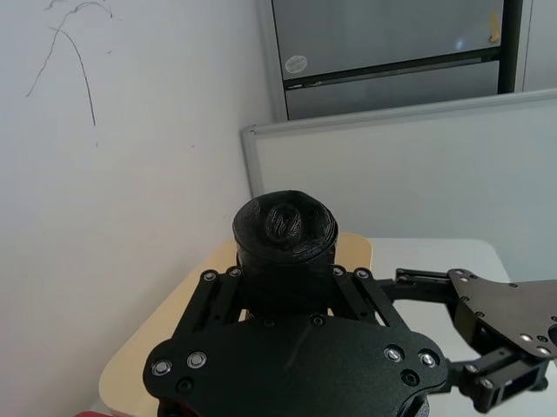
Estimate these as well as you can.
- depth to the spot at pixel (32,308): 0.349 m
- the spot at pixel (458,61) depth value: 0.980 m
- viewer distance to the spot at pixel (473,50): 0.961 m
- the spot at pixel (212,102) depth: 0.724 m
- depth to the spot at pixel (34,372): 0.349 m
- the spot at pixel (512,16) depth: 0.888 m
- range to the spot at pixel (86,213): 0.416 m
